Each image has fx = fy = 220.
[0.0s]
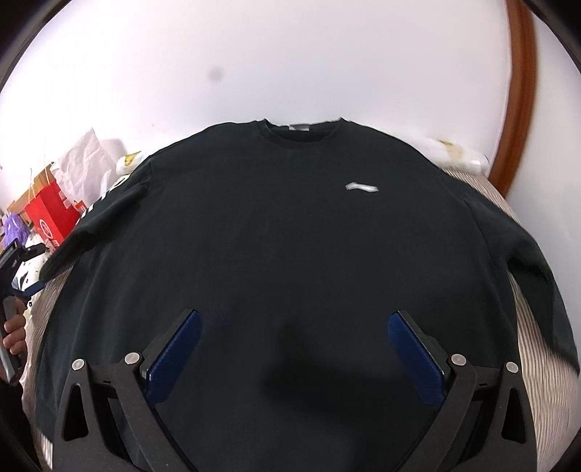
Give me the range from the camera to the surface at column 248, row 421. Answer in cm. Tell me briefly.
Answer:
The surface at column 248, row 421 sits about 12.3 cm away.
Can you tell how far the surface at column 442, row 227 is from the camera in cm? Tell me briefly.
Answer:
22.8 cm or so.
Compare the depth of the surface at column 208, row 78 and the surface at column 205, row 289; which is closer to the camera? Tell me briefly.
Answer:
The surface at column 205, row 289 is nearer the lens.
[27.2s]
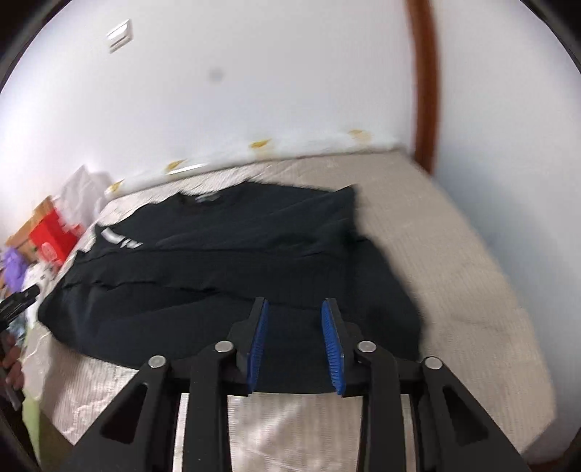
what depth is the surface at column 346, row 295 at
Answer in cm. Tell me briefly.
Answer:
Estimated at 21.0 cm.
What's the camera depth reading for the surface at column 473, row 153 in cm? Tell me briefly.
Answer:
I'd estimate 34.7 cm.
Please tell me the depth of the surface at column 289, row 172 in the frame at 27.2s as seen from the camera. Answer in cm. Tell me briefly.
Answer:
The depth is 48.3 cm.
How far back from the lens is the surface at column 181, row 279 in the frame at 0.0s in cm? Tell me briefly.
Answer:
About 21.0 cm.
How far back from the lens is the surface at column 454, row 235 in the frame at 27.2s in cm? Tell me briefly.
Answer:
26.3 cm or so.
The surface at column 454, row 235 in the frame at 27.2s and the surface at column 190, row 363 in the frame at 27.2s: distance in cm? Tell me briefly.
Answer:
~34.1 cm
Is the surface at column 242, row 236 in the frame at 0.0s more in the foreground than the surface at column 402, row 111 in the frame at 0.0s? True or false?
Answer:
true
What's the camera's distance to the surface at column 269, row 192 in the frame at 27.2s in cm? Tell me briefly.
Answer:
I'd estimate 37.3 cm.
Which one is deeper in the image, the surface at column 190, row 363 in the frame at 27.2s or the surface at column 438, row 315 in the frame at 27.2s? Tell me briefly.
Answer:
The surface at column 438, row 315 in the frame at 27.2s, it's more distant.
